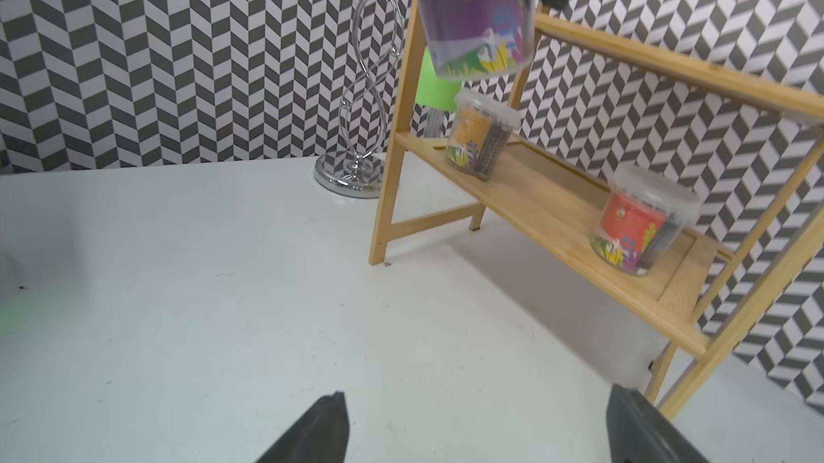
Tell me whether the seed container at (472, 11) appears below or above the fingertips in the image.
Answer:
above
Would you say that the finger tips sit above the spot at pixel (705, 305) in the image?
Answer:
no
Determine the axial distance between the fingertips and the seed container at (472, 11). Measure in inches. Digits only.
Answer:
4.2
